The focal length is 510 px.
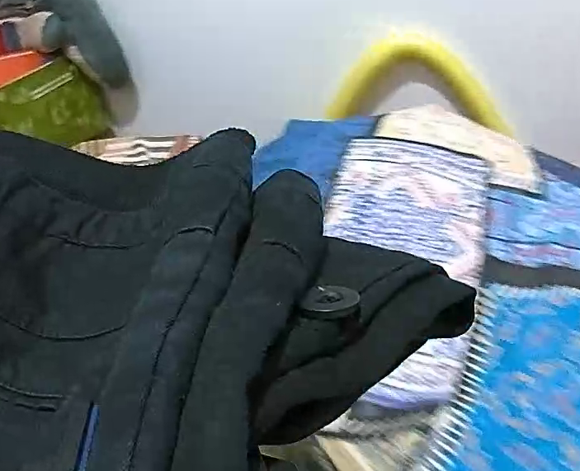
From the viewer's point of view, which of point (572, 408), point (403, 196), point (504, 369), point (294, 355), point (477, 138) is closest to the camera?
point (294, 355)

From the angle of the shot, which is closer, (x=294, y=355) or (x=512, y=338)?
(x=294, y=355)

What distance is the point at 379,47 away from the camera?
1.299 metres

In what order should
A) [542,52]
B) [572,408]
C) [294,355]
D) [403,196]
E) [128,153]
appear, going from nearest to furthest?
1. [294,355]
2. [572,408]
3. [403,196]
4. [128,153]
5. [542,52]

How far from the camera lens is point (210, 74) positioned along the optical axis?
1525mm

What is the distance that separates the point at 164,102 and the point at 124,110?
0.557 feet

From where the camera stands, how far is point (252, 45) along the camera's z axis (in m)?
1.433

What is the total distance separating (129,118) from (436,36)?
106.4 cm

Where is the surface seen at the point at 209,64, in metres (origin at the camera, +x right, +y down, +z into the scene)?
(-0.226, -0.529, 1.506)

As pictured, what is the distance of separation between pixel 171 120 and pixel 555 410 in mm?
1567

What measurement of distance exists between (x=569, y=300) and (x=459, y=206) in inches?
6.39

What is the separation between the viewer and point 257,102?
1.534 meters

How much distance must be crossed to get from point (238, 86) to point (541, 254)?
1.232 m

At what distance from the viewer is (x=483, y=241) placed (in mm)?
486

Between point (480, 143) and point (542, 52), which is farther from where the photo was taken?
point (542, 52)

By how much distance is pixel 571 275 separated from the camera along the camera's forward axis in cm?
41.9

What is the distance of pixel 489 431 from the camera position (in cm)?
29.0

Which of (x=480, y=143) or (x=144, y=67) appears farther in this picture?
(x=144, y=67)

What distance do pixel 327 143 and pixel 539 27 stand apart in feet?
3.004

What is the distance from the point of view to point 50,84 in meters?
1.423

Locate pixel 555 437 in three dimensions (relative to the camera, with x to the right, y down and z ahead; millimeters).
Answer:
(176, 116, 274)

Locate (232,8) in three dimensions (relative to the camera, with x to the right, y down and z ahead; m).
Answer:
(-0.133, -0.660, 1.380)

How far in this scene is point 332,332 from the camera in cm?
11.2
